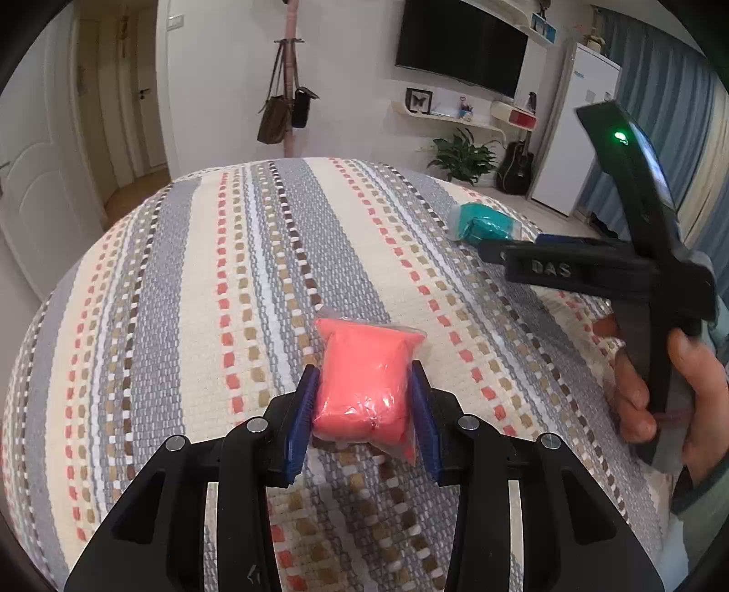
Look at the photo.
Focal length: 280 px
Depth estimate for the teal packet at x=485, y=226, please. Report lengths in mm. Somewhere near 201 mm.
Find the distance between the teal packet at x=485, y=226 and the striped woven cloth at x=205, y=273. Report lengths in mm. It's about 211 mm.
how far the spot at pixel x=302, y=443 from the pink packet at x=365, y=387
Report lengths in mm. Looks like 33 mm.
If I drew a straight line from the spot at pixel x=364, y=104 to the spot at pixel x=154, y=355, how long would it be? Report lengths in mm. It's about 1725 mm.
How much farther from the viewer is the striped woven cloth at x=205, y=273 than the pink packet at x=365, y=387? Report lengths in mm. 66 mm more distance.
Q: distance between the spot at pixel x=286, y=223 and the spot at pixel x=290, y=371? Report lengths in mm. Around 126 mm.
